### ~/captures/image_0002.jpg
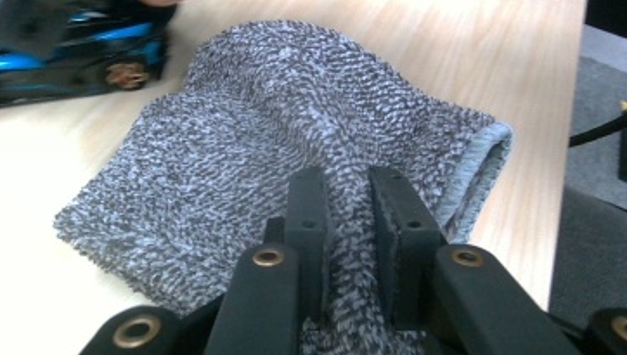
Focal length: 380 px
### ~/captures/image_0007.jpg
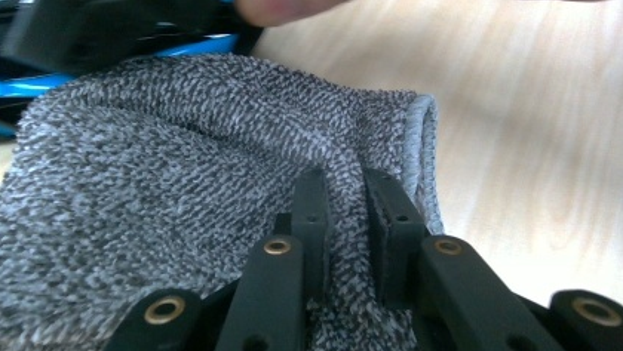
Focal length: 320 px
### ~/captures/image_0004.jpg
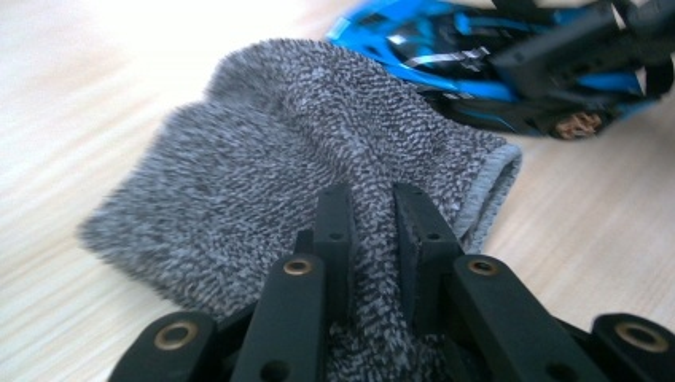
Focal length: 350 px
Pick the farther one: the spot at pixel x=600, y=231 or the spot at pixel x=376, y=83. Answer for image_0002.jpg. I think the spot at pixel x=600, y=231.
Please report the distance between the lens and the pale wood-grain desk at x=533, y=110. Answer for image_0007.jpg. Around 6.4 in.
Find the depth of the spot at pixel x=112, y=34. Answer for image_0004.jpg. Around 7.4 in.
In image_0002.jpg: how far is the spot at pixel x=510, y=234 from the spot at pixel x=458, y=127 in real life Just about 4.3 in.
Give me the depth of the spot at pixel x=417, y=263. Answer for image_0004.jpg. Looks like 2.7 in.
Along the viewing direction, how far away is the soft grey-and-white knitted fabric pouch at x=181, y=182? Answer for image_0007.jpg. About 3.6 in from the camera.
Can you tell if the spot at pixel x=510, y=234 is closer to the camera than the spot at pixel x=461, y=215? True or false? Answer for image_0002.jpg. False
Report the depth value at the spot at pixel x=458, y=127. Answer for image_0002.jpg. Maybe 4.0 in.
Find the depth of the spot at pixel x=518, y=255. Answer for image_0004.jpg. It's roughly 5.4 in from the lens.
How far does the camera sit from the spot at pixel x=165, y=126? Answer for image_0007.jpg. I'd estimate 3.7 in.
